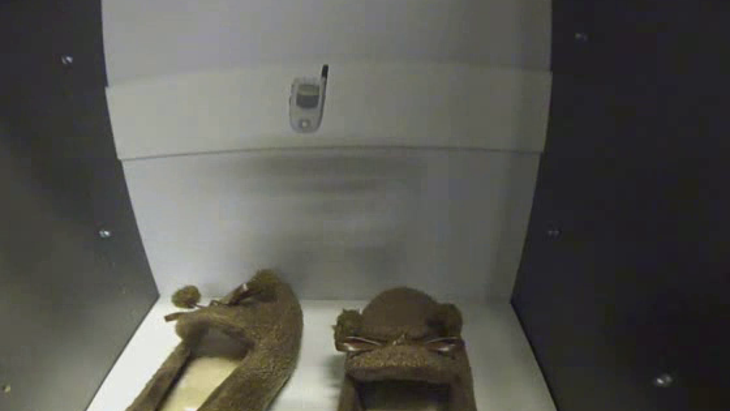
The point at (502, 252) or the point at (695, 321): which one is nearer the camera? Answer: the point at (695, 321)
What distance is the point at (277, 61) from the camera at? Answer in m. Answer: 0.302 m
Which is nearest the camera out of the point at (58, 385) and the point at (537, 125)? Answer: the point at (58, 385)
